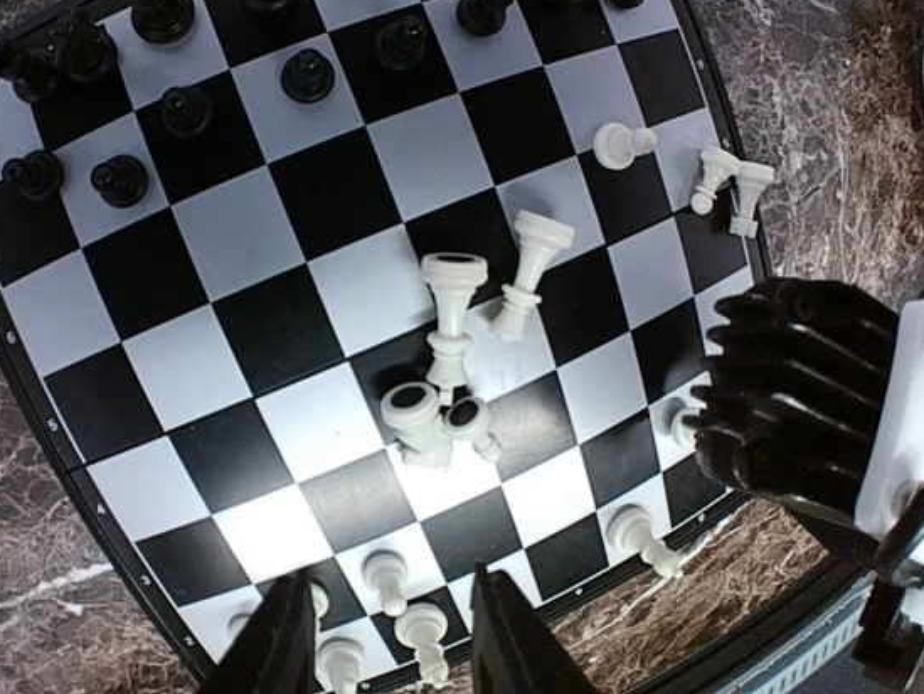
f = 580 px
Sighting down the gripper, is the white chessmen seen at x=541, y=238 within 4 cm of that line? (yes/no)

no

Should the arm shift up or down, in the image from its camera, to be aimed at the black chessmen seen at x=164, y=10?

Up, in its own frame.

How far away is the white pawn seen at x=421, y=625 from the hand's fingertips?

Roughly 11.5 cm.

I'm aiming for the black chessmen seen at x=164, y=10: left or right from here?

Left, judging by the image.

Robot, how far forward along the approach axis is the black chessmen seen at x=164, y=10 from your fingertips?

Around 10.1 cm to go.

Say the depth of the white chessmen seen at x=541, y=238.

It's 16.5 cm away.

